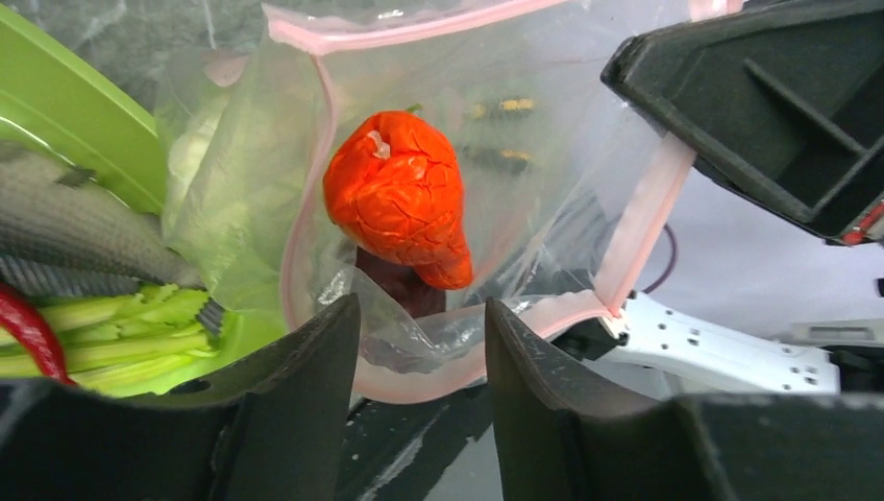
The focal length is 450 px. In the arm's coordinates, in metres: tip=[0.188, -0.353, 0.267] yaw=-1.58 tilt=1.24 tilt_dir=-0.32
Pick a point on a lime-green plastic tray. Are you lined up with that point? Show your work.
Lime-green plastic tray: at (69, 114)
Where the gripper would land if it went straight down: (220, 332)
Error right in the image: about -0.102 m
Error up in the image: about 0.121 m
Image right, in the arm's axes = (cos(yaw), sin(yaw)) = (cos(-1.58), sin(-1.58)) = (-0.009, -1.000)
Image up, in the arm's axes = (-sin(yaw), cos(yaw)) = (1.000, -0.009)
Move = error right * image right + error up * image up = -0.102 * (-0.009, -1.000) + 0.121 * (1.000, -0.009) = (0.122, 0.101) m
New position = tip + move = (0.188, -0.353) + (0.122, 0.101) = (0.310, -0.252) m
Length of the move = sqrt(0.122^2 + 0.101^2) = 0.158 m
Lined up (within 0.02 m)? 0.158 >= 0.02, so no
